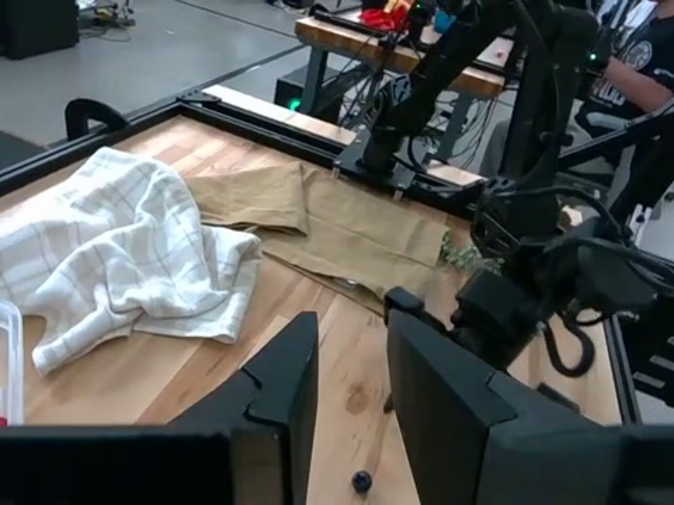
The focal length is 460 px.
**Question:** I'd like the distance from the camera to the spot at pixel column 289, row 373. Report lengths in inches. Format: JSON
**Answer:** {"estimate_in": 2.9}

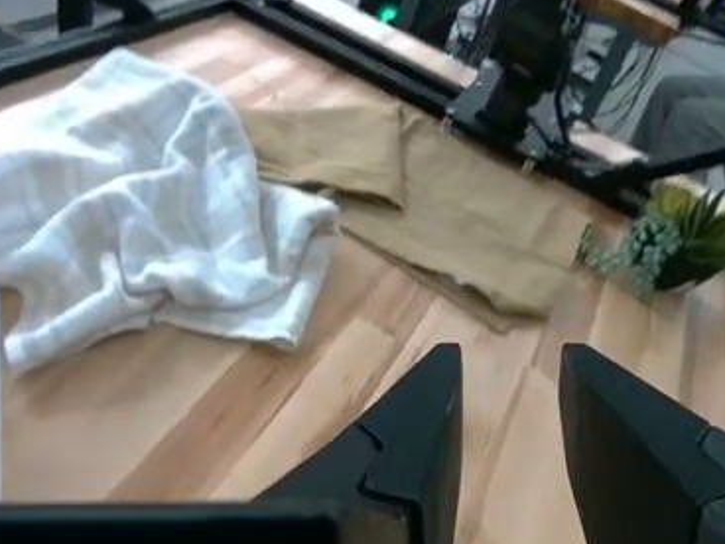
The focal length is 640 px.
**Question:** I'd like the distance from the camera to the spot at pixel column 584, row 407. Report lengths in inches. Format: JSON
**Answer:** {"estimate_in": 3.4}

